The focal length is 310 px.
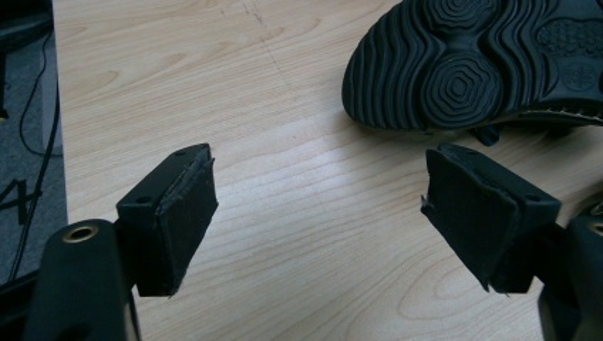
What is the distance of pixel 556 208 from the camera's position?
69 mm

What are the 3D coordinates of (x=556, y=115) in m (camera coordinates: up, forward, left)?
(0.028, 0.156, -0.130)

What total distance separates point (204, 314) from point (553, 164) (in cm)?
22.8

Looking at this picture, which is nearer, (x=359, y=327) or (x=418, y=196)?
(x=359, y=327)

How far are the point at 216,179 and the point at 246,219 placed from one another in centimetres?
3.2

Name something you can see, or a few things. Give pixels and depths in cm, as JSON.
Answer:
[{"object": "overturned sandal", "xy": [485, 60], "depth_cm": 15.1}]

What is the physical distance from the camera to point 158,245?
7.3 centimetres

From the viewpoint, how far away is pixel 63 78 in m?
0.23

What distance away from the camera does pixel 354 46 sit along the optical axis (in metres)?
0.25

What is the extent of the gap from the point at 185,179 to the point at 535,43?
16.9 centimetres

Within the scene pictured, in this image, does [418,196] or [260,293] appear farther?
[418,196]

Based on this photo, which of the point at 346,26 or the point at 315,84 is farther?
the point at 346,26

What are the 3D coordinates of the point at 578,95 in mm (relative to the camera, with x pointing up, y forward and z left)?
(35, 143, -129)

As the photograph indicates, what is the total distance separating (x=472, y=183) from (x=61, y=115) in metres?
0.25

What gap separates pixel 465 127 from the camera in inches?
6.09

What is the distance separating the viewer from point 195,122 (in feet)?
0.68

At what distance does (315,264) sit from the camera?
0.16 meters

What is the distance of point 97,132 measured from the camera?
0.20m
